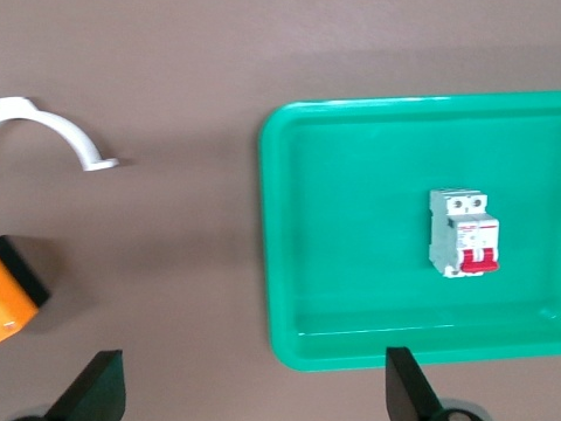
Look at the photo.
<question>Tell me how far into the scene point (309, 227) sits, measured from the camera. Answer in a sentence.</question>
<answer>Measured from the camera, point (309, 227) is 17.4 in away.</answer>
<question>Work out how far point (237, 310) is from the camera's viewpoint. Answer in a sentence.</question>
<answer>The depth of point (237, 310) is 18.3 in.</answer>
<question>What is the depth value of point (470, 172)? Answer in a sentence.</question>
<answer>Point (470, 172) sits 17.1 in from the camera.</answer>
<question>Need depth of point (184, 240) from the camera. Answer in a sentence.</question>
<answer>Relative to the camera, point (184, 240) sits at a depth of 17.4 in.</answer>
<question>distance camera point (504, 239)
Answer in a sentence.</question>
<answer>Point (504, 239) has a depth from the camera of 17.8 in.</answer>
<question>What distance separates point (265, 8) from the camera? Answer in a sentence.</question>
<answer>In this image, the depth of point (265, 8) is roughly 15.3 in.</answer>
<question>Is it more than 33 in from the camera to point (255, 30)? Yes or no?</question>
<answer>No</answer>
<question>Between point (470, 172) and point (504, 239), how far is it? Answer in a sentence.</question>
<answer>Measured point to point, point (504, 239) and point (470, 172) are 3.2 in apart.</answer>
